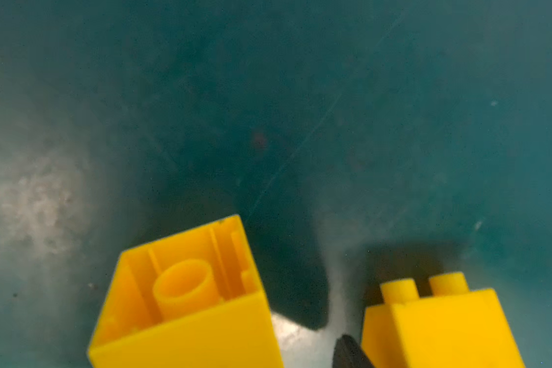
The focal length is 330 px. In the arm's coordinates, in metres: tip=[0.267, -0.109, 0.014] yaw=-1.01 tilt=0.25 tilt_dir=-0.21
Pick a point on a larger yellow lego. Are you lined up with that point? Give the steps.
Larger yellow lego: at (170, 367)
Where the gripper would land: (242, 328)
Error right in the image ≈ -0.018 m
Error up in the image ≈ 0.023 m, ignoring height (the point only appears below the landing spot because of the viewpoint)
Image right, in the arm's axes = (cos(yaw), sin(yaw)) = (cos(-1.01), sin(-1.01)) = (0.532, -0.847)
Image up, in the arm's axes = (-sin(yaw), cos(yaw)) = (0.847, 0.532)
Move = error right × image right + error up × image up = -0.018 × (0.532, -0.847) + 0.023 × (0.847, 0.532) = (0.010, 0.027) m
Target = tip + move = (0.267, -0.109) + (0.010, 0.027) = (0.277, -0.082) m
Length of the move = √(0.010² + 0.027²) = 0.029 m
Lined up (within 0.02 m)? 0.029 ≥ 0.02, so no
